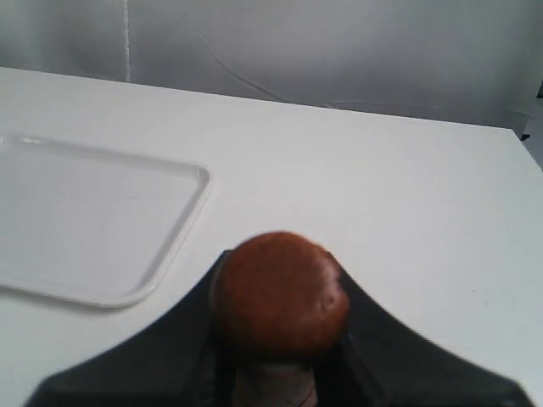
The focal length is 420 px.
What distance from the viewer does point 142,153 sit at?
1.530ft

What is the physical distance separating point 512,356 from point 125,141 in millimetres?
429

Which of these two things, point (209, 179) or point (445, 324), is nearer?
point (445, 324)

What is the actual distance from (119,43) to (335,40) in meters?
0.35

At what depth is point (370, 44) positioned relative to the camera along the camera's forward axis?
63.1 centimetres

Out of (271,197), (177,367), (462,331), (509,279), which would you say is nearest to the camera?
(177,367)

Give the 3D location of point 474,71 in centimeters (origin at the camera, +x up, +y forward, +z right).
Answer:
(17.1, 62.7, 30.1)

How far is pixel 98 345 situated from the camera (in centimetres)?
27.9

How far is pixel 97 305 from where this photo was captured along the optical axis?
11.85 inches

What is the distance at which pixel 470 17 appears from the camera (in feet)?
1.93

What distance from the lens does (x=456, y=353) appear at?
0.30 m

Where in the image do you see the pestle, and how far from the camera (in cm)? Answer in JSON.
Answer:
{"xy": [278, 298], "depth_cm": 7.5}

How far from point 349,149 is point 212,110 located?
0.645 ft

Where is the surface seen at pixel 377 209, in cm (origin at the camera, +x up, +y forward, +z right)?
(-2.3, 42.6, 10.8)

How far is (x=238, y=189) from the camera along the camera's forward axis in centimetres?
43.4

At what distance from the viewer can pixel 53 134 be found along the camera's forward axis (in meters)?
0.49

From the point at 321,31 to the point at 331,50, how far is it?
3.1 centimetres

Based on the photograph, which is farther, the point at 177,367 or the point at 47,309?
the point at 47,309
